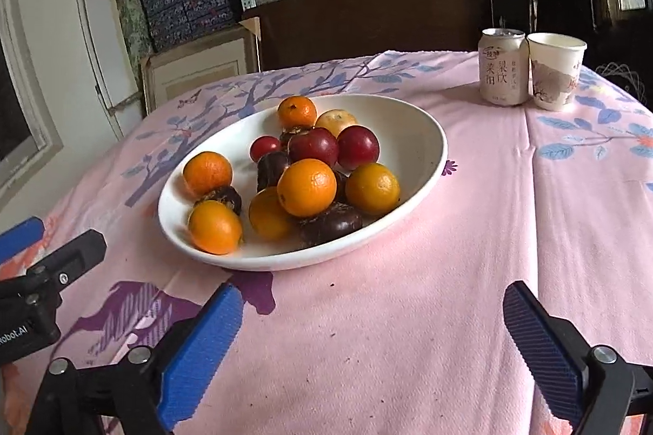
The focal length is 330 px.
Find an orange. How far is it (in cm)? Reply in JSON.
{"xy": [307, 183], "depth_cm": 19.4}
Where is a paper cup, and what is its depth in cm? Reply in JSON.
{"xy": [556, 54], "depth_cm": 30.5}
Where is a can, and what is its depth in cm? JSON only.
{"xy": [502, 49], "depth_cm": 33.9}
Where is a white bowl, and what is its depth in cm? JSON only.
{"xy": [412, 138], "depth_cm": 30.5}
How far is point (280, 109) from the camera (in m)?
0.35
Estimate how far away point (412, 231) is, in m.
0.23
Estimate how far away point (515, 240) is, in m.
0.21
